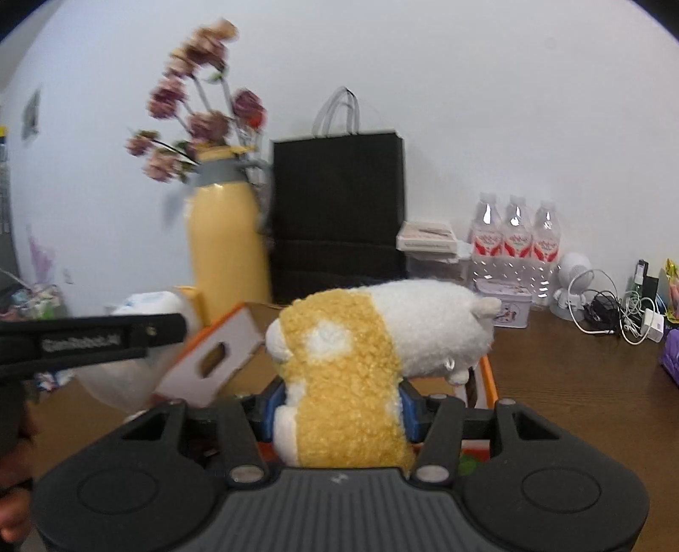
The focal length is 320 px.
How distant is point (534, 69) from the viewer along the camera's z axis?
45.7 cm

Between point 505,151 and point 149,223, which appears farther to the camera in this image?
point 149,223

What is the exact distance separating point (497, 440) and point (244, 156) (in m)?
0.57

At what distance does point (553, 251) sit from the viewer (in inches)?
20.25

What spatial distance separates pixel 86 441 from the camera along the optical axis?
0.25 metres

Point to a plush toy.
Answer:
(361, 360)

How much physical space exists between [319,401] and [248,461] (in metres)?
0.05

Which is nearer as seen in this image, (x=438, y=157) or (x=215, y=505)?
(x=215, y=505)

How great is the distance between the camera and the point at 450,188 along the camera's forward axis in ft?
1.98

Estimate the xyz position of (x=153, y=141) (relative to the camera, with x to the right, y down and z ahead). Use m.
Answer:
(-0.433, -0.327, 0.603)

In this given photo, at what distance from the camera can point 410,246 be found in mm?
501

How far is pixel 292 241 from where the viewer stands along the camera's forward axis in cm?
62.3

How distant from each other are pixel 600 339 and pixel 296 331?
60.3 centimetres

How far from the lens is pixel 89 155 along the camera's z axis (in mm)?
907

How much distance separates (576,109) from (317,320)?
0.71 metres

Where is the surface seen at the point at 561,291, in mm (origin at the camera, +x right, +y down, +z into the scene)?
(463, 21, 544)

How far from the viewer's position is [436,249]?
1.612 ft

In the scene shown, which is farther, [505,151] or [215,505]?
[505,151]

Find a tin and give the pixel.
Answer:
[504, 304]
